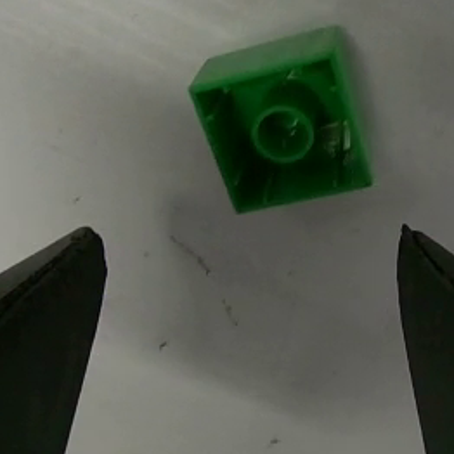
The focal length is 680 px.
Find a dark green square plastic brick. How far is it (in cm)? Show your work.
Location: (274, 103)
Edges: (207, 138), (356, 105)
Size in pixels = sqrt((356 - 207)^2 + (138 - 105)^2) = 153 px
True size: about 3.2 cm
Depth = focal length * true size / size in pixels = 680 * 3.2 / 153 = 14.2 cm
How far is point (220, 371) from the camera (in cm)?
20.9
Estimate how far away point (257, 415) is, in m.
0.22
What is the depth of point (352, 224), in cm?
17.8
